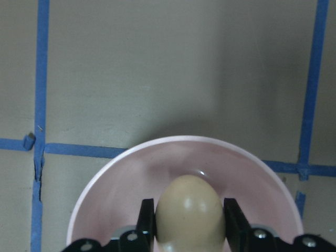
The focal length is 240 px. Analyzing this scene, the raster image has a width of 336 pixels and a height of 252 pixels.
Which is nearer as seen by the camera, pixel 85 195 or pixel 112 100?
pixel 85 195

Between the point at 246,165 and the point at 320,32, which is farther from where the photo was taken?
the point at 320,32

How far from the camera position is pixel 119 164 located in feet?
0.547

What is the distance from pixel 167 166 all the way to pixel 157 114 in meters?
0.046

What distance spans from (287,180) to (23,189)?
9.45 inches

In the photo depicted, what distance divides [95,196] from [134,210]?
54 millimetres

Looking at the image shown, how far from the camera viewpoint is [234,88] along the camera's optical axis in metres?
0.212

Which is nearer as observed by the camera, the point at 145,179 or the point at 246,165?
the point at 246,165

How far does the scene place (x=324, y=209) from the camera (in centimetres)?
22.1

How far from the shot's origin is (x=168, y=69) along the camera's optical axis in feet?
0.691

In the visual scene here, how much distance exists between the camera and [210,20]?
20.7 cm

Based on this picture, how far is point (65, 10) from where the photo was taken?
206 mm

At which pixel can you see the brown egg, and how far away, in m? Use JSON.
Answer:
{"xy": [188, 213], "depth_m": 0.145}

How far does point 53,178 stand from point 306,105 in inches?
9.24

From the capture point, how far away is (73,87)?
0.697 ft

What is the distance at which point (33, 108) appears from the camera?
214 millimetres

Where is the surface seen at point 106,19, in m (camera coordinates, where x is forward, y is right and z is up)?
(0.207, -0.055, 0.091)

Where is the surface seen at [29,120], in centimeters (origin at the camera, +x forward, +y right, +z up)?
(21.5, -12.5, 0.4)
